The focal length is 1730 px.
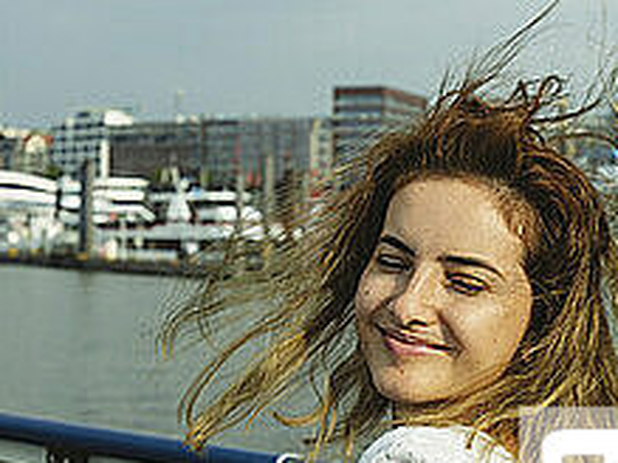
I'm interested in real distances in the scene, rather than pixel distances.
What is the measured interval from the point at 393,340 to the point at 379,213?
0.73 ft

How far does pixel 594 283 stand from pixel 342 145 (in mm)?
598

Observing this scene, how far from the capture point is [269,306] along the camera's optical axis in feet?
6.13

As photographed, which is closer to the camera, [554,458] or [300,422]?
[554,458]

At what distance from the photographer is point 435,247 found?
154 cm

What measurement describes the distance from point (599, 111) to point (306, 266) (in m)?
0.34

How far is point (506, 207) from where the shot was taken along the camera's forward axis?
5.12 ft

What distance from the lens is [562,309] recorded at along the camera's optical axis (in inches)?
61.8

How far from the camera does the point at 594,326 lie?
1586 mm

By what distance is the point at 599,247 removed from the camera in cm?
161

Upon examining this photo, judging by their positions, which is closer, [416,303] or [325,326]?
[416,303]

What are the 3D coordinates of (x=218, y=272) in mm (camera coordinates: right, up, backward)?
(-106, -48, -2053)

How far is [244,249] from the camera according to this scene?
215cm

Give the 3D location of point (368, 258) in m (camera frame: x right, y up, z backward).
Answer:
(0.06, -0.03, -1.77)

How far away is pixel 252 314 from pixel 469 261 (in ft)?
1.47

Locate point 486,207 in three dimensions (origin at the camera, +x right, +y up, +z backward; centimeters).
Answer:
(16, 2, -156)

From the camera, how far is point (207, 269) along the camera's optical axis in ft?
6.99

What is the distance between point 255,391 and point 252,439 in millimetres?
19174

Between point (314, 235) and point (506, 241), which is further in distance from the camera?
point (314, 235)

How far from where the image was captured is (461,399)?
153 cm

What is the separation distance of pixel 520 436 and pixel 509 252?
0.17 m
